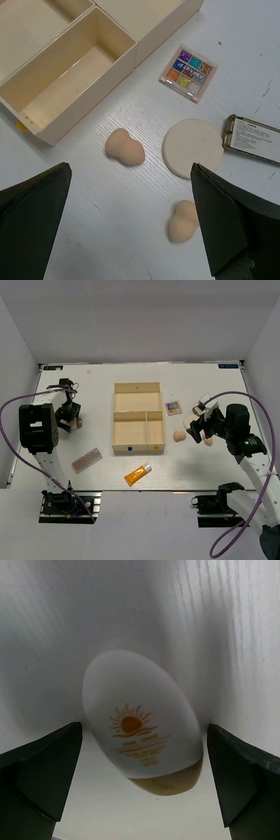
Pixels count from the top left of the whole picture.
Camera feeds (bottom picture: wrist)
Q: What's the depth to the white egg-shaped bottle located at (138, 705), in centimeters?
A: 12.1 cm
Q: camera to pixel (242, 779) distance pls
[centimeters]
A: 8.8 cm
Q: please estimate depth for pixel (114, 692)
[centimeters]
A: 12.3 cm
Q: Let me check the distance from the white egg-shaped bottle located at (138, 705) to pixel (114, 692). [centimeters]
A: 1.4 cm
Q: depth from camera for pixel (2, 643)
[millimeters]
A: 128 mm
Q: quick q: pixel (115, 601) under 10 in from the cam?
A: Yes
